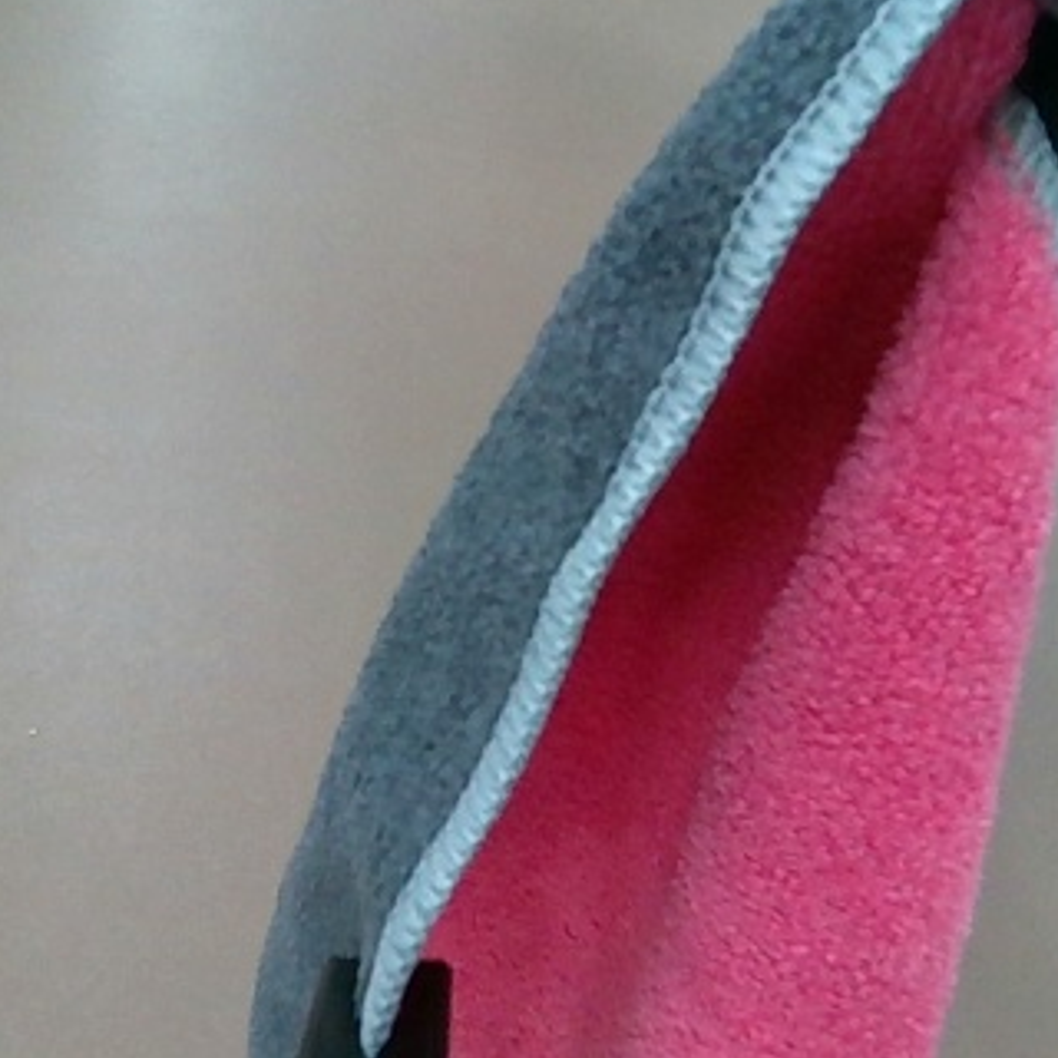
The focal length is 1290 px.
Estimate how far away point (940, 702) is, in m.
0.160
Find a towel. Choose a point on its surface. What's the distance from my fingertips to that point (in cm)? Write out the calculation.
Where the fingertips would meet: pixel (382, 1034), depth ≈ 16.4 cm
Towel: pixel (669, 752), depth ≈ 17.9 cm
Forward = object depth − fingertip depth = 17.9 − 16.4 = 1.5 cm
Right of the fingertips ≈ 3.9 cm
Down from the fingertips ≈ -3.4 cm
Distance = √(forward² + right² + down²) = √(1.5² + 3.9² + (-3.4)²) = 5.4 cm
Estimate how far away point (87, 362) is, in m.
0.633
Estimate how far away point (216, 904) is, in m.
0.428
